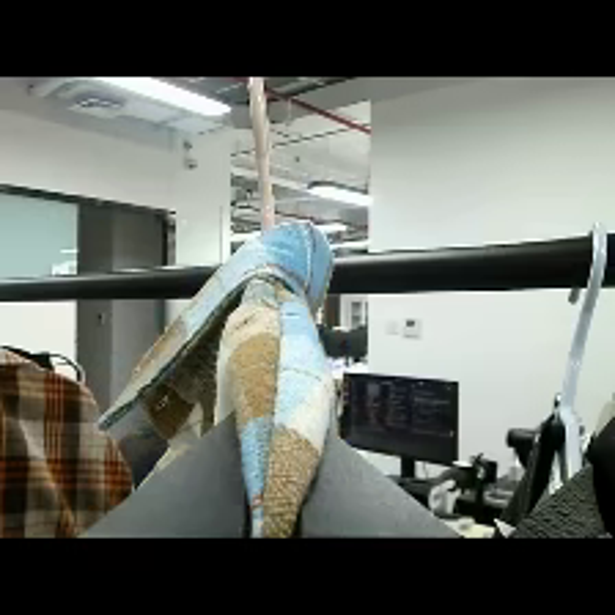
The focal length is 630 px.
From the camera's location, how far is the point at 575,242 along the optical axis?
0.342 m

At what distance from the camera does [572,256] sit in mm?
338
